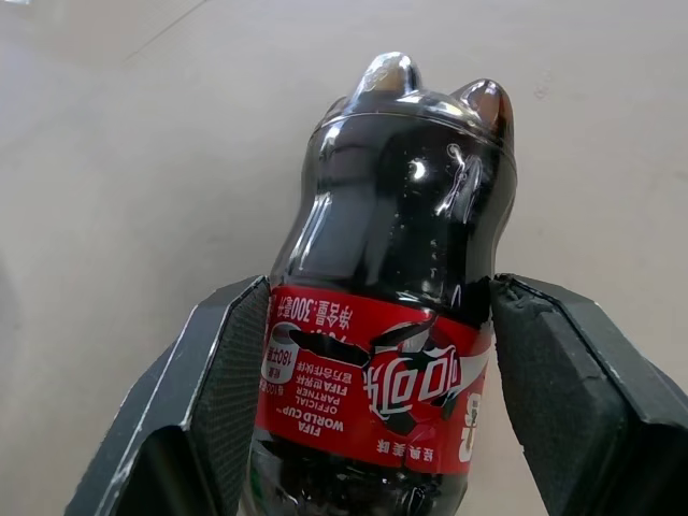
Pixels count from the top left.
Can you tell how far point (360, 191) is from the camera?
10.0 cm
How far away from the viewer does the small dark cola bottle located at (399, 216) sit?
9.7 cm
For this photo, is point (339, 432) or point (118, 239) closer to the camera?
point (339, 432)
